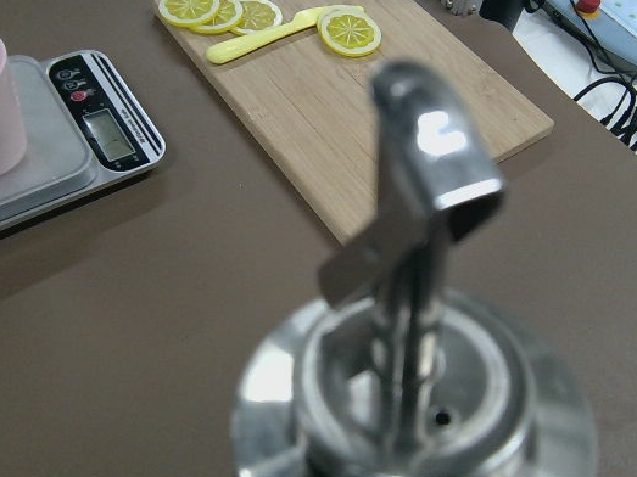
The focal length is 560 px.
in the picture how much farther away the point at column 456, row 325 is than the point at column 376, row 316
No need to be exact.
about 22mm
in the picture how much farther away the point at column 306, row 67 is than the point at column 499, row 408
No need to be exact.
about 390mm
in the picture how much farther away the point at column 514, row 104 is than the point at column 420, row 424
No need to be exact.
about 390mm
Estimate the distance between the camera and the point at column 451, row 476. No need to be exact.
about 116mm
